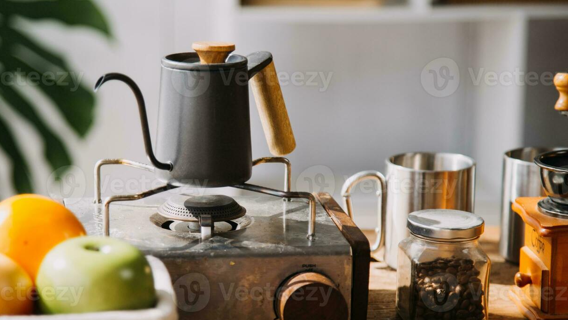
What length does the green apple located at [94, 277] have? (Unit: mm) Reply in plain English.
Probably 86 millimeters.
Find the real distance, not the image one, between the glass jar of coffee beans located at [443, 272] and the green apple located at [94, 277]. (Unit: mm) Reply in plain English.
Around 345 millimeters.
